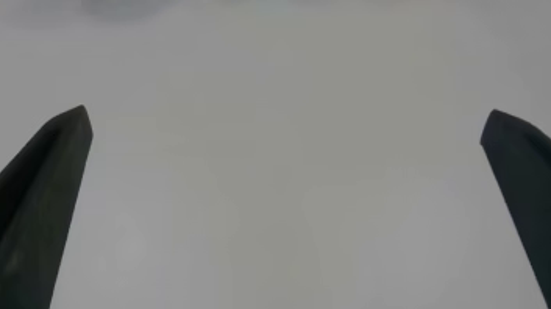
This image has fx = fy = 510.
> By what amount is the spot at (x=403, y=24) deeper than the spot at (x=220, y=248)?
6.6 inches
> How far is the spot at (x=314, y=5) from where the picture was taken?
18.0 inches
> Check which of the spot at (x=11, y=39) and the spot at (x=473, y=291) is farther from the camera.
the spot at (x=11, y=39)
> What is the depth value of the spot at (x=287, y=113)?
13.7 inches
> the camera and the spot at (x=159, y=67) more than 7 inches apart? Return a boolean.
true
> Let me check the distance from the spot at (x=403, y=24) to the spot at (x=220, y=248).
10.7 inches
